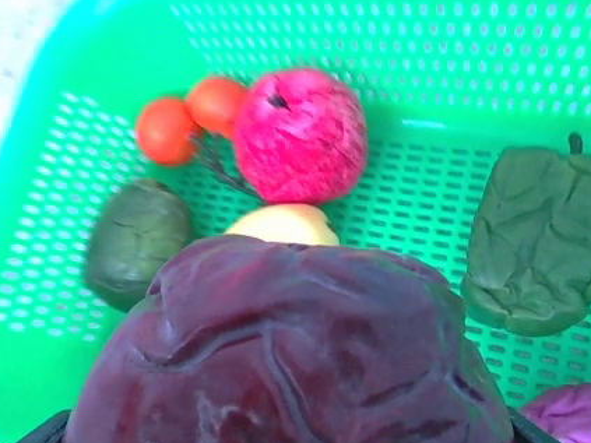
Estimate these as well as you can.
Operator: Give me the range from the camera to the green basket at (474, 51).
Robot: approximately 24.7 cm
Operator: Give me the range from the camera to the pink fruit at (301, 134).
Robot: approximately 25.7 cm
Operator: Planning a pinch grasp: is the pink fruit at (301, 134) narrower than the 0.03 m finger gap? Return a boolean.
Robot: false
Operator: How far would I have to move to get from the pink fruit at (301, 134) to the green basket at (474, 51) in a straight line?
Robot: approximately 8.7 cm
